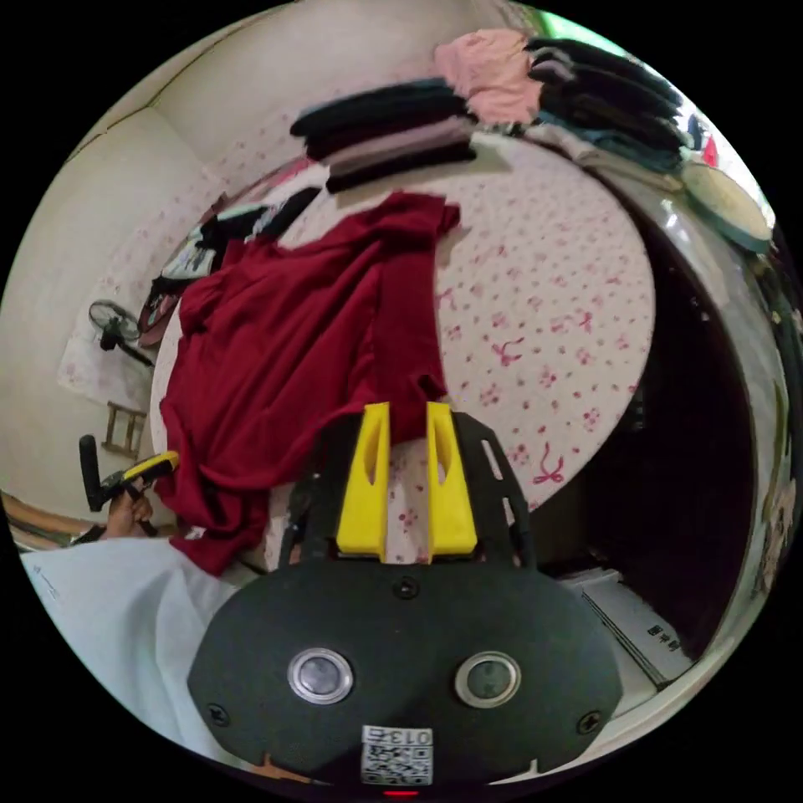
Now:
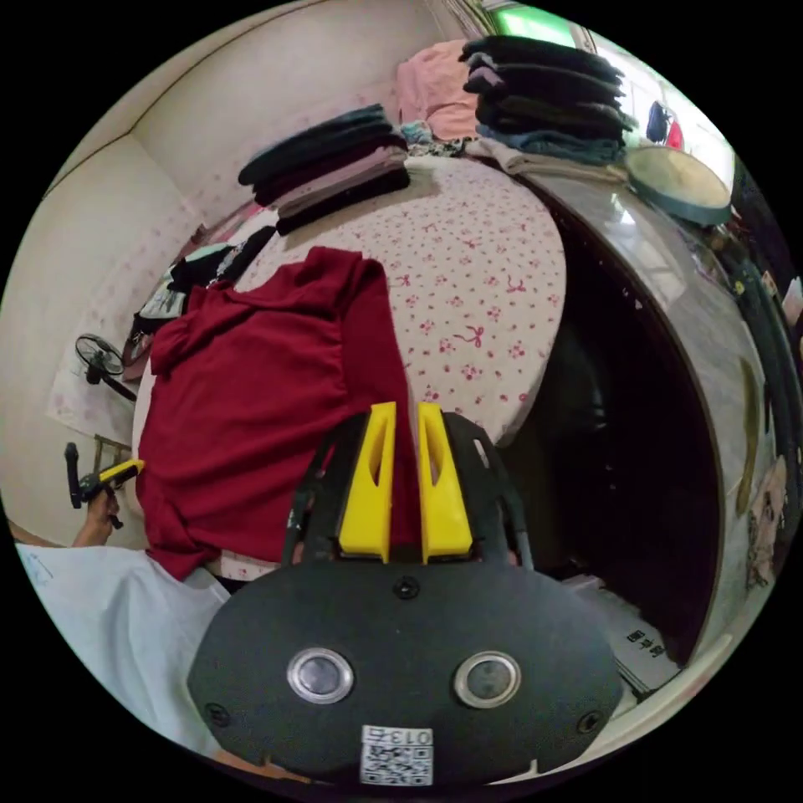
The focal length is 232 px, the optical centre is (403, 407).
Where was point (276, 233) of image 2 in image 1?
[323, 192]
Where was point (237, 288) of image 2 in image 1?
[283, 243]
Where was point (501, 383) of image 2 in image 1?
[608, 373]
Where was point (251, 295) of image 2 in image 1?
[305, 250]
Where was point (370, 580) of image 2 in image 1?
on the gripper
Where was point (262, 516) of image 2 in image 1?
hidden
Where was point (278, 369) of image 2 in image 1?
[354, 331]
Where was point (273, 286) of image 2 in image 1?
[337, 240]
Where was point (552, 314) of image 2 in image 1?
[642, 312]
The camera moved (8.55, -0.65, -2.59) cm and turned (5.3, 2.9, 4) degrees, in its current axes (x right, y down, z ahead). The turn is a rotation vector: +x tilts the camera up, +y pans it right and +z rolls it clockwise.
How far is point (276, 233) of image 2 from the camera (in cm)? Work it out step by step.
In image 1: (323, 192)
Lens distortion: too large to triangulate
Estimated depth ≈ 48.3 cm
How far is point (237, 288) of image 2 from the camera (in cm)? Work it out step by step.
In image 1: (283, 243)
Lens distortion: too large to triangulate
Estimated depth ≈ 41.5 cm
